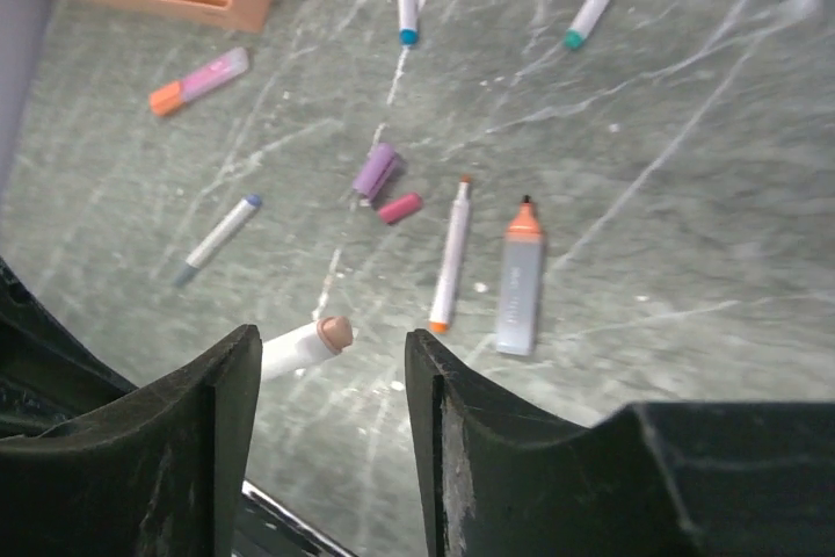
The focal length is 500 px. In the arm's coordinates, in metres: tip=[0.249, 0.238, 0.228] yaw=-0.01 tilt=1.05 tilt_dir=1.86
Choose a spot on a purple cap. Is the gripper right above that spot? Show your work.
Purple cap: pixel (382, 161)
Where the gripper would land: (494, 334)
Offset right in the image ≈ -0.074 m
Offset up in the image ≈ 0.125 m
Image right, in the arm's axes = (cos(yaw), sin(yaw)) = (cos(-0.01), sin(-0.01)) = (1.000, -0.010)
Image up, in the arm's axes = (-sin(yaw), cos(yaw)) = (0.010, 1.000)
Move = offset right × image right + offset up × image up = -0.074 × (1.000, -0.010) + 0.125 × (0.010, 1.000) = (-0.073, 0.126) m
Goal = tip + move = (0.249, 0.238) + (-0.073, 0.126) = (0.176, 0.364) m
Length of the move = √((-0.073)² + 0.126²) = 0.146 m
Lined up (within 0.02 m)? 0.146 ≥ 0.02, so no
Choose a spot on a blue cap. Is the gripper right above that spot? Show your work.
Blue cap: pixel (409, 35)
Where the gripper would land: (494, 334)
Offset right in the image ≈ -0.054 m
Offset up in the image ≈ 0.224 m
Image right, in the arm's axes = (cos(yaw), sin(yaw)) = (cos(-0.01), sin(-0.01)) = (1.000, -0.010)
Image up, in the arm's axes = (-sin(yaw), cos(yaw)) = (0.010, 1.000)
Move = offset right × image right + offset up × image up = -0.054 × (1.000, -0.010) + 0.224 × (0.010, 1.000) = (-0.052, 0.225) m
Goal = tip + move = (0.249, 0.238) + (-0.052, 0.225) = (0.197, 0.463) m
Length of the move = √((-0.052)² + 0.225²) = 0.231 m
Lined up (within 0.02 m)? 0.231 ≥ 0.02, so no
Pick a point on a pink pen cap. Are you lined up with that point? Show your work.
Pink pen cap: pixel (406, 203)
Where the gripper would land: (494, 334)
Offset right in the image ≈ -0.060 m
Offset up in the image ≈ 0.094 m
Image right, in the arm's axes = (cos(yaw), sin(yaw)) = (cos(-0.01), sin(-0.01)) = (1.000, -0.010)
Image up, in the arm's axes = (-sin(yaw), cos(yaw)) = (0.010, 1.000)
Move = offset right × image right + offset up × image up = -0.060 × (1.000, -0.010) + 0.094 × (0.010, 1.000) = (-0.059, 0.095) m
Goal = tip + move = (0.249, 0.238) + (-0.059, 0.095) = (0.190, 0.333) m
Length of the move = √((-0.059)² + 0.095²) = 0.112 m
Lined up (within 0.02 m)? 0.112 ≥ 0.02, so no
